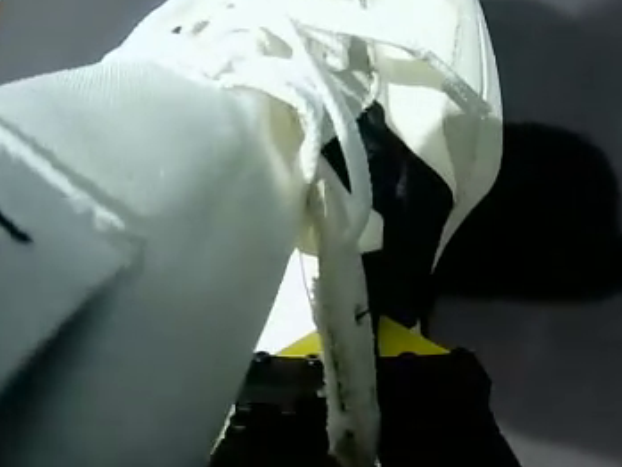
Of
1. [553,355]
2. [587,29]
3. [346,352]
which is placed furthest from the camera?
[553,355]

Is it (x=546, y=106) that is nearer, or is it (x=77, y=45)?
(x=546, y=106)

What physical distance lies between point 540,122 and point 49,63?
0.433m

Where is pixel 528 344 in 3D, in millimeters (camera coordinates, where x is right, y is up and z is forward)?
(87, -49, 133)

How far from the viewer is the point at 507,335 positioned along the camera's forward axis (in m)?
0.137

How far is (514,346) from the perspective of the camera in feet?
0.446

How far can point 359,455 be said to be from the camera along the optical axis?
75 millimetres

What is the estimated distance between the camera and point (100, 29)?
0.243 metres

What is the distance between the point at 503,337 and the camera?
138 millimetres

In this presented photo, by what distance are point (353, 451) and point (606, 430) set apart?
0.457 feet

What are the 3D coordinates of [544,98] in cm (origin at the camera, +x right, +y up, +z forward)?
(8.7, 4.9, 11.5)

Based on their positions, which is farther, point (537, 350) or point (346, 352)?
point (537, 350)

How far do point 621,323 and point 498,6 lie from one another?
0.140 m

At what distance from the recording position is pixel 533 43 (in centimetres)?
11.3

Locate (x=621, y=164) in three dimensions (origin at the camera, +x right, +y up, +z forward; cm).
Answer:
(11.5, 2.2, 10.5)

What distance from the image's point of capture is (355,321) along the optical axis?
81 mm

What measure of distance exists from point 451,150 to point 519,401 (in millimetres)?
115

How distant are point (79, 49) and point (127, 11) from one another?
0.081 m

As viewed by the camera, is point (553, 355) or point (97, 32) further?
point (97, 32)

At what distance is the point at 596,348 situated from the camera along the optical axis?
119 millimetres

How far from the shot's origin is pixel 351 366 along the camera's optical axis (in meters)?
0.079

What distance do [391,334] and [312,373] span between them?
2.8cm

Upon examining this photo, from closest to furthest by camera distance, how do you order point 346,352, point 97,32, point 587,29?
point 346,352 < point 587,29 < point 97,32
